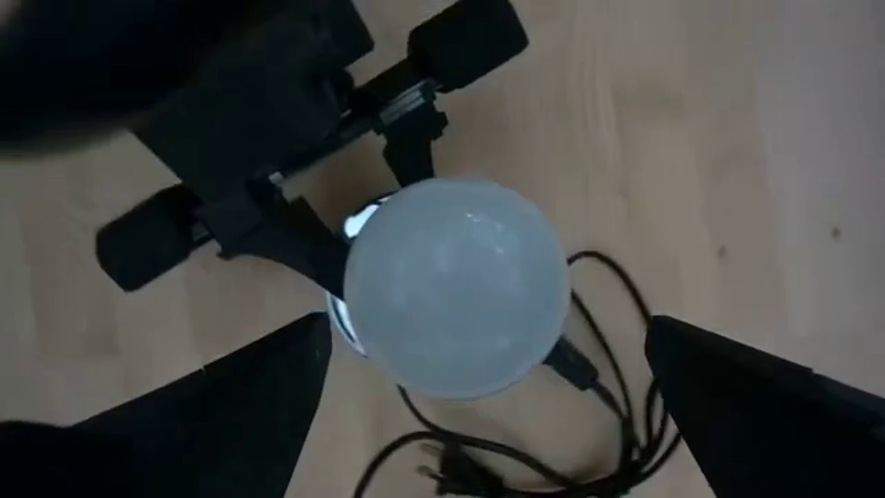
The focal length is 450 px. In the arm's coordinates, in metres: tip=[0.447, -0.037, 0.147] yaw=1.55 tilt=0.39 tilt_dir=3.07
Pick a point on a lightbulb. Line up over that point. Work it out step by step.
Lightbulb: pixel (457, 277)
Going straight down, the gripper lands at: (459, 293)
Error right in the image ≈ -0.007 m
Error up in the image ≈ 0.012 m
Image right, in the arm's axes = (cos(yaw), sin(yaw)) = (cos(1.55), sin(1.55)) = (0.021, 1.000)
Image up, in the arm's axes = (-sin(yaw), cos(yaw)) = (-1.000, 0.021)
Move = error right * image right + error up * image up = -0.007 * (0.021, 1.000) + 0.012 * (-1.000, 0.021) = (-0.012, -0.007) m
Target = tip + move = (0.447, -0.037) + (-0.012, -0.007) = (0.435, -0.044) m
Distance to move = sqrt((-0.012)^2 + (-0.007)^2) = 0.014 m
Lined up before the move (within 0.02 m)? 0.014 < 0.02, so yes
